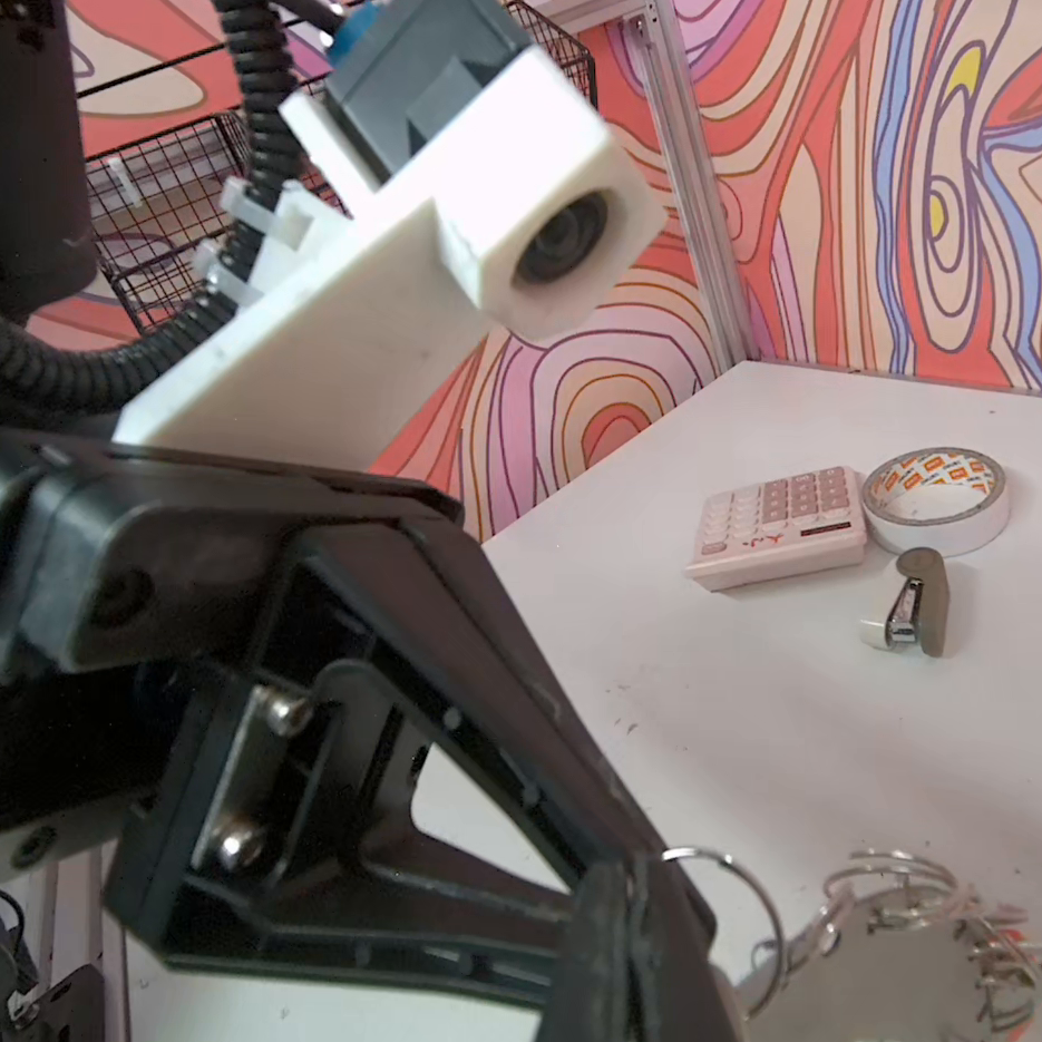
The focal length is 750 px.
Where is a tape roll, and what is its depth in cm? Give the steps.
Pixel: (933, 495)
Opposite edges: (863, 502), (1010, 502)
Size in pixels = 1010 − 863 = 147 px
Actual size ≈ 9.3 cm
Depth = focal length × actual size ÷ size in pixels = 750 × 9.3 ÷ 147 = 47.4 cm
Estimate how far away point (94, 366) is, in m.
0.124
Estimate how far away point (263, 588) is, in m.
0.108
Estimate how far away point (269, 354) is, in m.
0.115
